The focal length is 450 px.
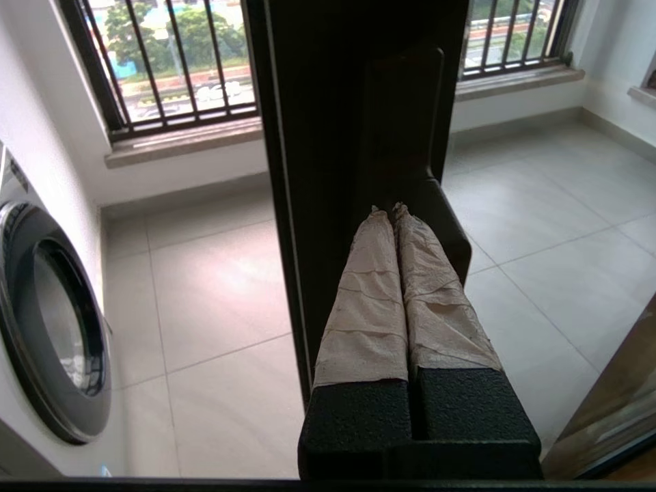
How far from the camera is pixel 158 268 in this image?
1572mm

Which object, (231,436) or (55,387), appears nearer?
(55,387)

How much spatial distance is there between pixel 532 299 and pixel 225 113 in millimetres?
1423

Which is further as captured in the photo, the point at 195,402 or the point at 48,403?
the point at 195,402

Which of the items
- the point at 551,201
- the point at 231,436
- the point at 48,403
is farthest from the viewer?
the point at 551,201

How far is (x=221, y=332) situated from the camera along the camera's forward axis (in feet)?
4.56

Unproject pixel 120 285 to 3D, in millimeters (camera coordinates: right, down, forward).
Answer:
(-693, 132, 1527)

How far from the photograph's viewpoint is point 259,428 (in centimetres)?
117.5

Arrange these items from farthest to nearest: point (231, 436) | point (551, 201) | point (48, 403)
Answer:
point (551, 201) > point (231, 436) > point (48, 403)

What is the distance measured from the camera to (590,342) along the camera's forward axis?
4.424 ft

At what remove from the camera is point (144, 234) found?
1.70m

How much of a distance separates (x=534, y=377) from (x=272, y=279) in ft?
2.92

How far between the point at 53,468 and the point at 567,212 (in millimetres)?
1857

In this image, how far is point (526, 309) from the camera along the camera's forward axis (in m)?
1.45

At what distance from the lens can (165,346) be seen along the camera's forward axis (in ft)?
4.46

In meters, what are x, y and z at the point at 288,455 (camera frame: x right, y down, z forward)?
(-0.099, 0.533, 1.123)

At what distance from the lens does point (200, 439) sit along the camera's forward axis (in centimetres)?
116.3

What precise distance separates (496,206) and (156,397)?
4.680 feet

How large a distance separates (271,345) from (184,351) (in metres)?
0.26

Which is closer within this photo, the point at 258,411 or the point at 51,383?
the point at 51,383

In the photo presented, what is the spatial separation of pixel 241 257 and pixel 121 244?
1.473ft

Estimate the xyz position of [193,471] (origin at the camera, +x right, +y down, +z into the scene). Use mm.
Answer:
(-329, 558, 1102)

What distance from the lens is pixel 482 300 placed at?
58.21 inches
